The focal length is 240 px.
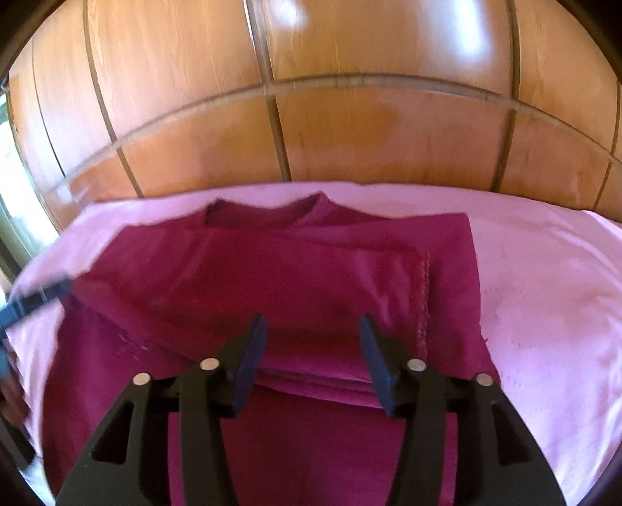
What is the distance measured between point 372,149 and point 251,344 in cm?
33.2

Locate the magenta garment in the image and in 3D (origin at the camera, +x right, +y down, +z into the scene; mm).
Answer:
(272, 280), at (-27, 15, 163)

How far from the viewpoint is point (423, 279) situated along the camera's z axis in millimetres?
137

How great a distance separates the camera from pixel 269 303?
0.15 m

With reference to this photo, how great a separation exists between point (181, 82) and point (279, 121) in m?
0.20

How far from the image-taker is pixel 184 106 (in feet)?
1.00

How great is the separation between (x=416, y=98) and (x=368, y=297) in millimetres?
300

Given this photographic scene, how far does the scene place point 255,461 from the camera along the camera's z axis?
8.9cm

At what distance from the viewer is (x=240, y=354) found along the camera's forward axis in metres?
0.08

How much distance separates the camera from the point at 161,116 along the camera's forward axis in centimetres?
31.7

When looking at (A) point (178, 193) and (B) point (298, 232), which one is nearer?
(B) point (298, 232)

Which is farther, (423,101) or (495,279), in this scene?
(423,101)

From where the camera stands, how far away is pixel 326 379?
0.376ft

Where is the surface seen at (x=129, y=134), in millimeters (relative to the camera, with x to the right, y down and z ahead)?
(-380, -259, 336)

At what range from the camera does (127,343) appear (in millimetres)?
142

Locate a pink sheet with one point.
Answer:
(544, 292)

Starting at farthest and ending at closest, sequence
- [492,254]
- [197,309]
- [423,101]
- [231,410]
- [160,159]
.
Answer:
[160,159]
[423,101]
[492,254]
[197,309]
[231,410]

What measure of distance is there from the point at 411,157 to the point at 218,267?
12.42 inches

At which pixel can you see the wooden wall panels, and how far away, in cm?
(350, 129), 31.2 cm

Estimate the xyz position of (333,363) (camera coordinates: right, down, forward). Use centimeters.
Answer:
(1.1, 5.3, 11.3)
